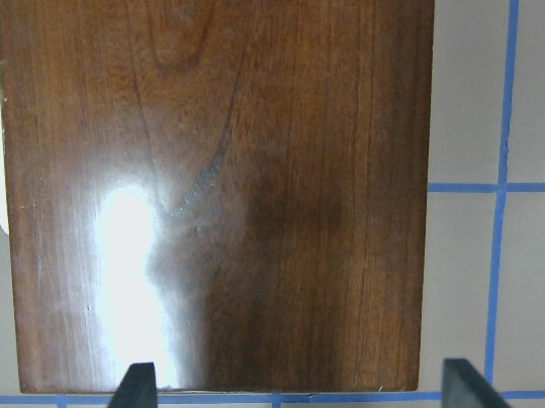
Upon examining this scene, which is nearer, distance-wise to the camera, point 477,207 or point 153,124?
point 153,124

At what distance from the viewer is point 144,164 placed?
0.284 meters

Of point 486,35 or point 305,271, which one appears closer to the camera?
point 305,271

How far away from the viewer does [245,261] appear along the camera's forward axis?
29.5 centimetres

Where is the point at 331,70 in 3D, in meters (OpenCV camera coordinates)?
(0.035, -0.081, 0.283)

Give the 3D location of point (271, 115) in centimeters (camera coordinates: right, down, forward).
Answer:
(-0.1, -5.4, 28.4)

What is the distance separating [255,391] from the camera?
0.306m

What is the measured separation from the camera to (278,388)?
1.003ft

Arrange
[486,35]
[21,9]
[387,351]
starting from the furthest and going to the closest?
1. [486,35]
2. [387,351]
3. [21,9]

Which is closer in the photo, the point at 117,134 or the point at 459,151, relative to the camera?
the point at 117,134

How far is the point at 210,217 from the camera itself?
290 mm

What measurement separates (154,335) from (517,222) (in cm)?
41.7

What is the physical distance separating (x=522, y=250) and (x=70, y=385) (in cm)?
47.2

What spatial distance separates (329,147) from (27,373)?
0.239 m

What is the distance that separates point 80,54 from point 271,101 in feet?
0.382

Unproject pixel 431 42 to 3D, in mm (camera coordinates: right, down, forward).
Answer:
(95, -97, 284)

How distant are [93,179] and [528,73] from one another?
1.500ft

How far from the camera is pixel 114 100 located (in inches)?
10.96

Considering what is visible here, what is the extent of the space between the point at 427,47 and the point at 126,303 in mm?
243

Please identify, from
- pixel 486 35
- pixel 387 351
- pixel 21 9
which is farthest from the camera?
pixel 486 35

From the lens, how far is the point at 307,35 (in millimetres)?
280

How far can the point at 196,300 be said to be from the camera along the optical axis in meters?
0.296

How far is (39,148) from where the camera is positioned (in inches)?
10.99
